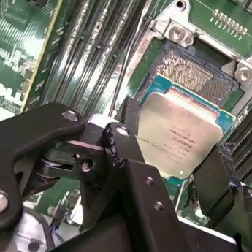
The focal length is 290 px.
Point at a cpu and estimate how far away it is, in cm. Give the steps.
Position in the image: (177, 140)
Endpoints: (139, 111), (209, 153)
Size in pixels = sqrt((209 - 139)**2 + (153 - 111)**2) = 82 px
Real size ~ 4.2 cm
Depth = focal length * real size / size in pixels = 290 * 4.2 / 82 = 14.9 cm
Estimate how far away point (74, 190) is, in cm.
22.7
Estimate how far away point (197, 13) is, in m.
0.15
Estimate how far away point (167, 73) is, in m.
0.17
